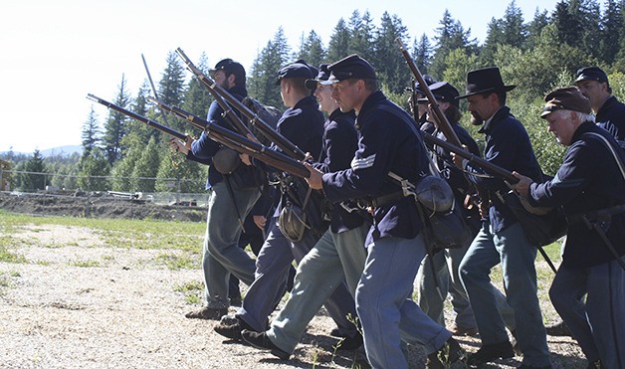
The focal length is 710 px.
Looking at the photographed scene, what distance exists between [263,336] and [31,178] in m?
55.1

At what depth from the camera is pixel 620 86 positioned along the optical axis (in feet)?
157

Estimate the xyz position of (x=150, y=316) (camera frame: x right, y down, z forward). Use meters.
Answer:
(-1.62, 1.33, 7.10)

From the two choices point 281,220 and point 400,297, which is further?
point 281,220

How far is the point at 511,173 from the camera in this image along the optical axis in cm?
534

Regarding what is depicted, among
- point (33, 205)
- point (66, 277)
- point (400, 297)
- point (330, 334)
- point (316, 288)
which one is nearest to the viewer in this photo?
point (400, 297)

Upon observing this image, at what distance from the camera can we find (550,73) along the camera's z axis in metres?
78.3

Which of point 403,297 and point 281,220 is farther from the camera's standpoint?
point 281,220

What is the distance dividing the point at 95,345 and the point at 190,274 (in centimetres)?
528

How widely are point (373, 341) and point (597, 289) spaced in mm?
1697

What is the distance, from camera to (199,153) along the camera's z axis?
718cm

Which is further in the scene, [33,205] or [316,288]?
[33,205]

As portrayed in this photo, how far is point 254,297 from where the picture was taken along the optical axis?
20.2 ft

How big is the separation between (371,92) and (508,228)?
1.64m

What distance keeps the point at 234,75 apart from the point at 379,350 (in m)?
3.89

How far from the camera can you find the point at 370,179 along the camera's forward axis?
4430mm

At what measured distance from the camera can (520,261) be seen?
5.44 metres

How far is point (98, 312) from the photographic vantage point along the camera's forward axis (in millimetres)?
7133

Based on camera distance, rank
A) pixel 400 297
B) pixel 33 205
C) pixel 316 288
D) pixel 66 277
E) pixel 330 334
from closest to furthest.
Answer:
pixel 400 297
pixel 316 288
pixel 330 334
pixel 66 277
pixel 33 205

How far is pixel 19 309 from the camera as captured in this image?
6.97 meters

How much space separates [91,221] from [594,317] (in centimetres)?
2443

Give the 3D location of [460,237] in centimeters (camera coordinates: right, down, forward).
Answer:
(96, 34, 459)

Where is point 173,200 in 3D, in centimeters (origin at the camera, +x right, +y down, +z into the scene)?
(-837, 96, 4272)
